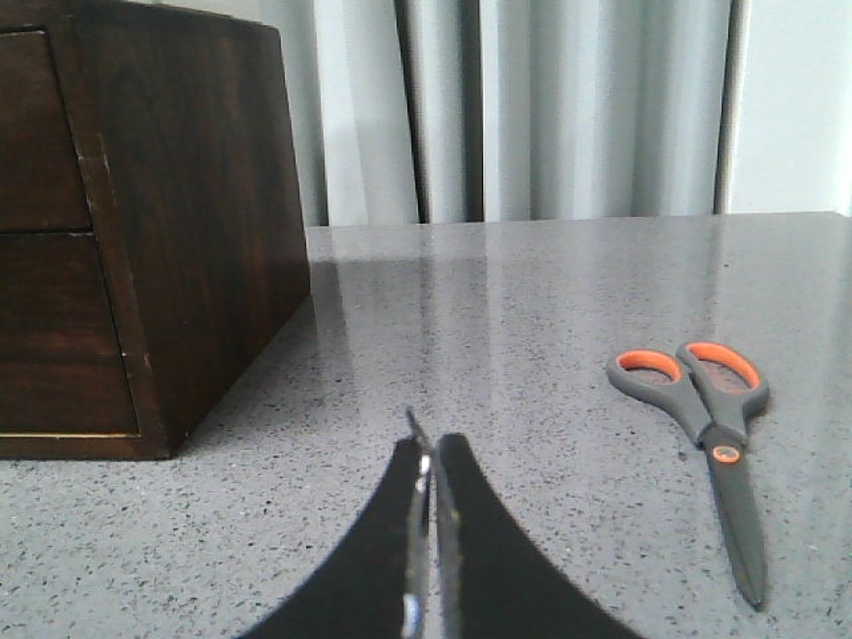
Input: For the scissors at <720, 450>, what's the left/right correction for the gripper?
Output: Approximately 12.7 cm right.
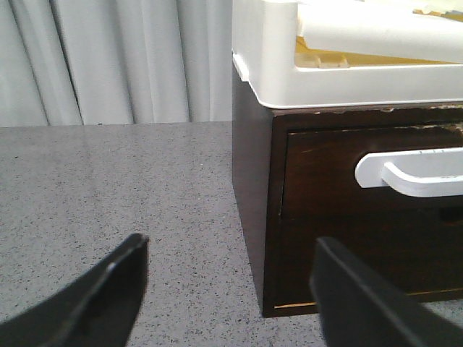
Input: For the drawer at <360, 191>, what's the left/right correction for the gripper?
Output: Approximately 10.6 cm right.
